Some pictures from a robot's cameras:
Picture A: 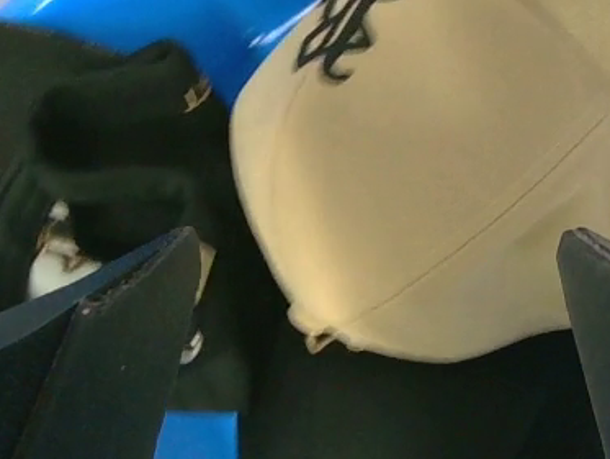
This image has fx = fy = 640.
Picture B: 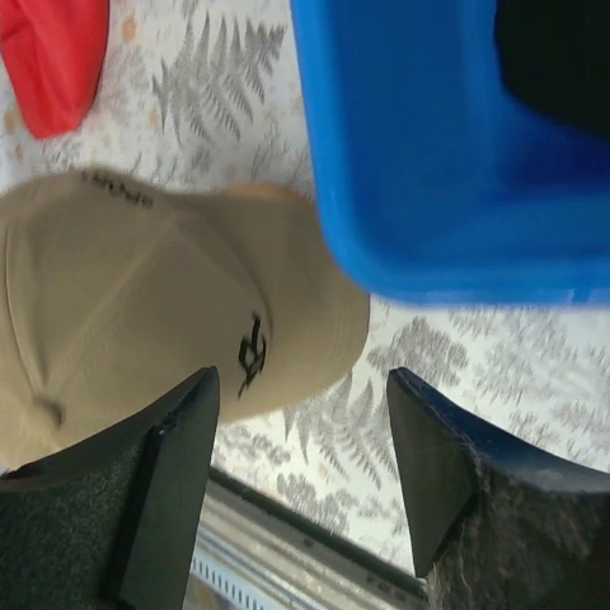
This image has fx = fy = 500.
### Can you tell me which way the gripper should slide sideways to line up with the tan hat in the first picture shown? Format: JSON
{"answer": "right"}

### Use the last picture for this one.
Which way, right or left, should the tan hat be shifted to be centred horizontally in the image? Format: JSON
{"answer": "right"}

